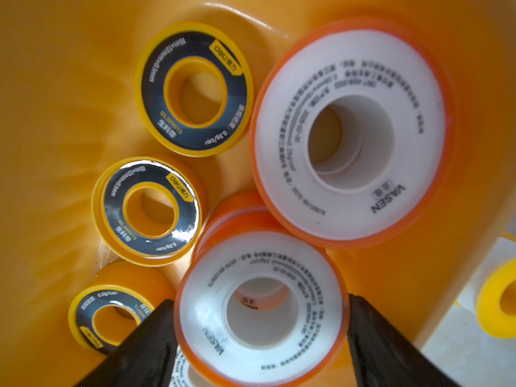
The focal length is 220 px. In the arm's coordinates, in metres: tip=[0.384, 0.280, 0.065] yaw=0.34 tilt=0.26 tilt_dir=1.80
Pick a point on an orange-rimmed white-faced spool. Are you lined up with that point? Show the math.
Orange-rimmed white-faced spool: pixel (363, 69)
Where the gripper would land: (264, 311)
Error right in the picture ~ 0.033 m
Error up in the picture ~ 0.091 m
Picture right, in the arm's axes = (cos(yaw), sin(yaw)) = (cos(0.34), sin(0.34)) = (0.943, 0.333)
Picture up, in the arm's axes = (-sin(yaw), cos(yaw)) = (-0.333, 0.943)
Move = error right * picture right + error up * picture up = 0.033 * (0.943, 0.333) + 0.091 * (-0.333, 0.943) = (0.001, 0.097) m
Goal = tip + move = (0.384, 0.280) + (0.001, 0.097) = (0.385, 0.377) m
Distance to move = sqrt(0.001**2 + 0.097**2) = 0.097 m
Lined up (within 0.02 m)? 0.097 >= 0.02, so no
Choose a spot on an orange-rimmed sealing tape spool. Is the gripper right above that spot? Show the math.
Orange-rimmed sealing tape spool: pixel (150, 241)
Where the gripper would land: (264, 311)
Error right in the picture ~ -0.062 m
Error up in the picture ~ 0.018 m
Picture right, in the arm's axes = (cos(yaw), sin(yaw)) = (cos(0.34), sin(0.34)) = (0.943, 0.333)
Picture up, in the arm's axes = (-sin(yaw), cos(yaw)) = (-0.333, 0.943)
Move = error right * picture right + error up * picture up = -0.062 * (0.943, 0.333) + 0.018 * (-0.333, 0.943) = (-0.064, -0.004) m
Goal = tip + move = (0.384, 0.280) + (-0.064, -0.004) = (0.320, 0.276) m
Distance to move = sqrt((-0.064)**2 + (-0.004)**2) = 0.064 m
Lined up (within 0.02 m)? 0.064 >= 0.02, so no
